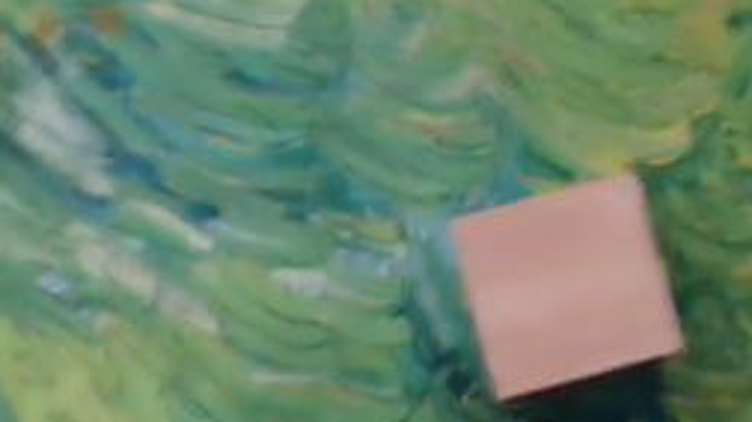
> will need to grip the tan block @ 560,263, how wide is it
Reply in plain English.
A grasp on the tan block @ 560,263 requires a jaw opening of about 6.1 cm.
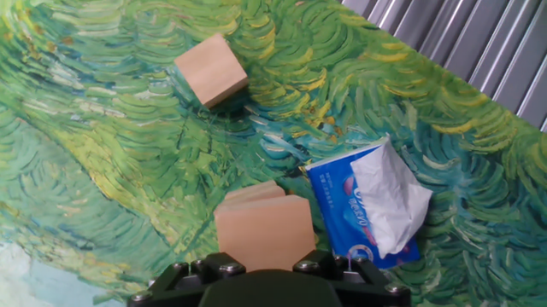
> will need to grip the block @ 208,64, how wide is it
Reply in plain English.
A grasp on the block @ 208,64 requires a jaw opening of about 6.0 cm.
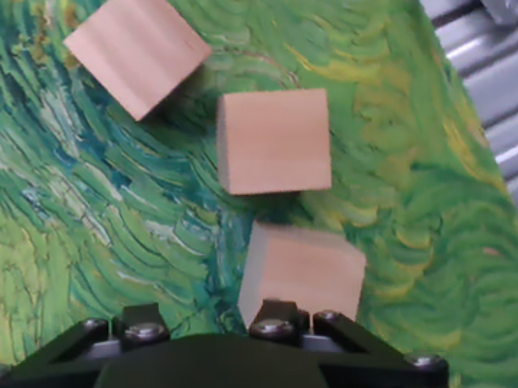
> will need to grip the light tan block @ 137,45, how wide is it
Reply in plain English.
A grasp on the light tan block @ 137,45 requires a jaw opening of about 5.9 cm.
